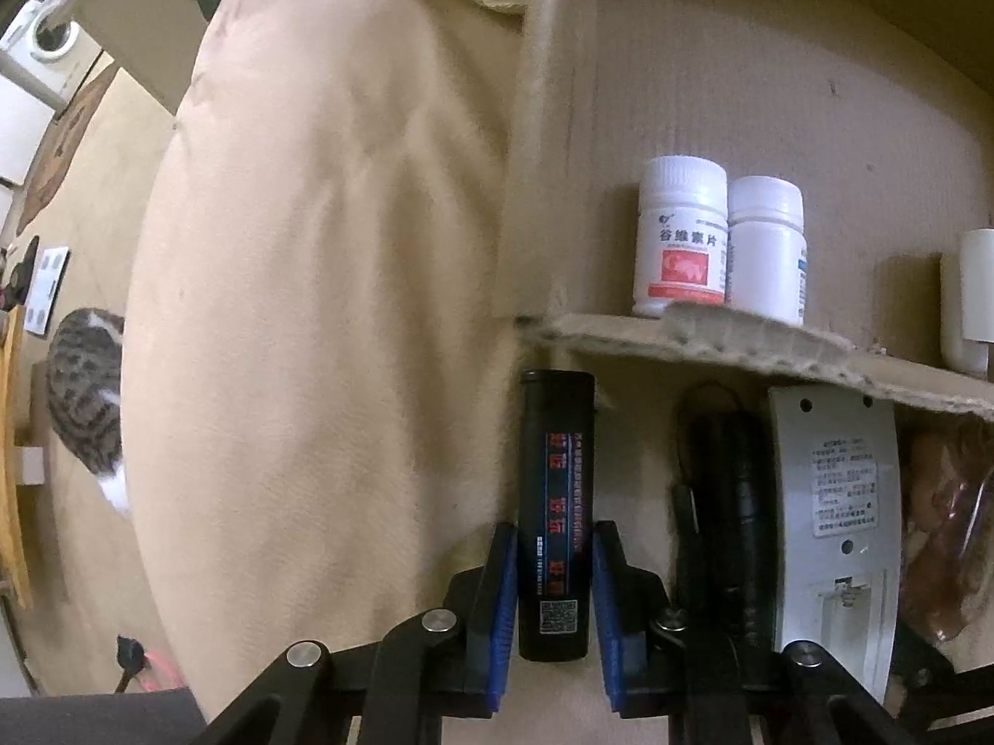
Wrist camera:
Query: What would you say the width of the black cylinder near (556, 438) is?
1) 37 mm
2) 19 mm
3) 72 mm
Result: 2
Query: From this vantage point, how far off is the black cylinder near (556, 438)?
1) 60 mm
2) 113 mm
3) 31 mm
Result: 2
